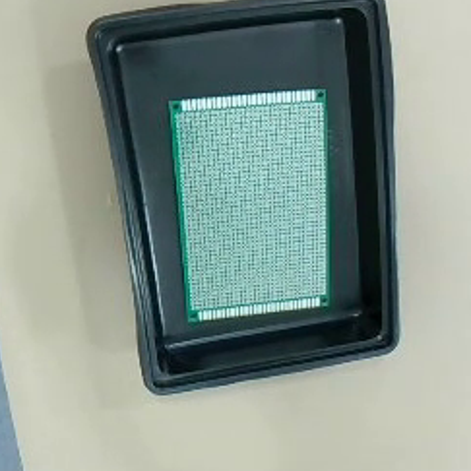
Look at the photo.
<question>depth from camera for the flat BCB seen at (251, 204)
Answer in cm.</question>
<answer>about 35.5 centimeters</answer>
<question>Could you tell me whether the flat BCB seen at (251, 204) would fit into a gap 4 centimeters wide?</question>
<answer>no</answer>
